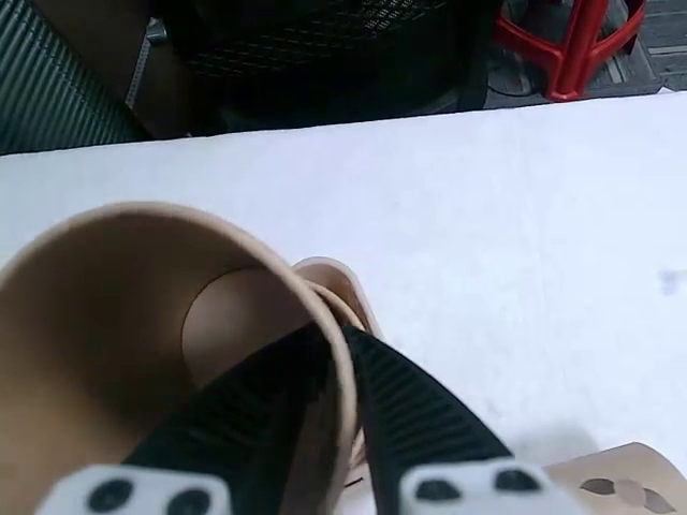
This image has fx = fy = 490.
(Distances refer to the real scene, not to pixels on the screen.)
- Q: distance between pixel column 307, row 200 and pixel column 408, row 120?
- approx. 10.6 centimeters
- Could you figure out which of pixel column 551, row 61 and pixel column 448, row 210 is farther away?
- pixel column 551, row 61
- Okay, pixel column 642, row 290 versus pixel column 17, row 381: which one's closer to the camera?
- pixel column 17, row 381
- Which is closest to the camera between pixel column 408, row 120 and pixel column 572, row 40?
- pixel column 408, row 120
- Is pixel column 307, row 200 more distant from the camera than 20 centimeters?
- yes
